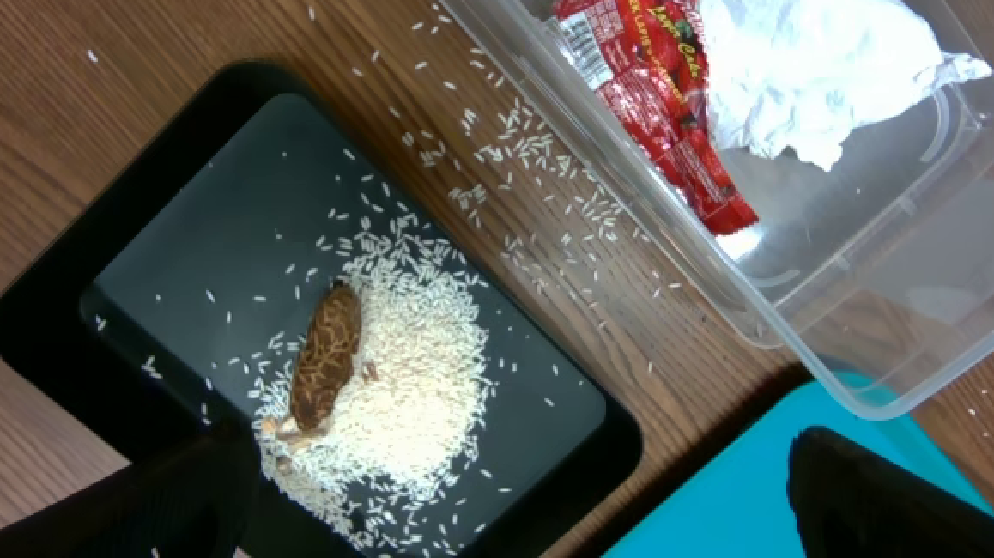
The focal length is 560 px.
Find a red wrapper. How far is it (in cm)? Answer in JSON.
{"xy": [630, 18], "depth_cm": 24.5}
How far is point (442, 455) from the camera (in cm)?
31.3
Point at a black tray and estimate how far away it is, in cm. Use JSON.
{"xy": [268, 169], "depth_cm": 28.0}
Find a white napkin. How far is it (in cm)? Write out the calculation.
Position in the image: (828, 59)
Opposite edges: (708, 54), (963, 54)
Span in the image = 963 - 708 = 255 px
Physical span ≈ 11.1 cm
Distance from the camera = focal length * physical span / span in the image = 560 * 11.1 / 255 = 24.4 cm
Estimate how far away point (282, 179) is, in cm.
28.1
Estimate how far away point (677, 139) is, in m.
0.25
